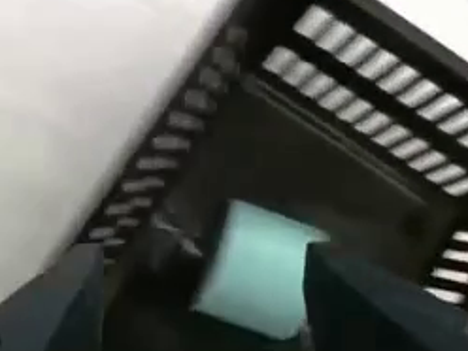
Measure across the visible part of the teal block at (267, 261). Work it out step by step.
Actual span: about 3.4 cm
Edge pixels: (244, 327), (285, 215)
Span in the image = sqrt((285 - 244)^2 + (327 - 215)^2) = 119 px
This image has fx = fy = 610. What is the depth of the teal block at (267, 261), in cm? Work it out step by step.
Depth = focal length * actual span / span in the image = 610 * 3.4 / 119 = 17.4 cm
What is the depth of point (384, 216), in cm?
20.0
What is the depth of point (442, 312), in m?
0.079
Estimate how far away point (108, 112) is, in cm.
19.9
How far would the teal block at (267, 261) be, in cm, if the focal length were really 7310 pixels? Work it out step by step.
Depth = focal length * actual span / span in the image = 7310 * 3.4 / 119 = 208.9 cm
